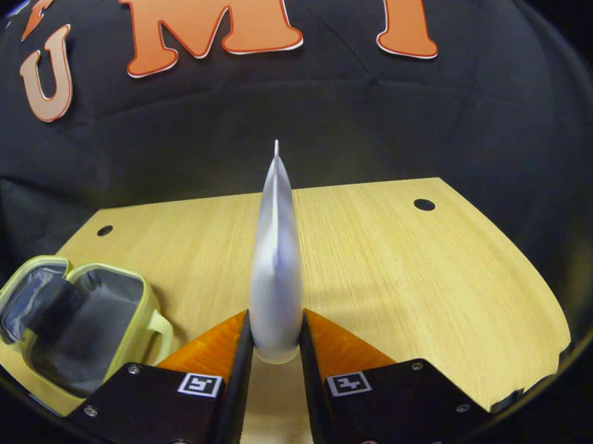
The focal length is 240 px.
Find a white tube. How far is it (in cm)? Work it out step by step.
Location: (273, 285)
Opposite edges: (254, 252), (299, 252)
Apparent size = 299 − 254 = 45 px
True size ≈ 2.1 cm
Depth = focal length × true size / apparent size = 240 × 2.1 / 45 = 11.2 cm
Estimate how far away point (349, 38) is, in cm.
35.1
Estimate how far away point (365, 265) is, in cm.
38.2
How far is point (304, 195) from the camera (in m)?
0.61
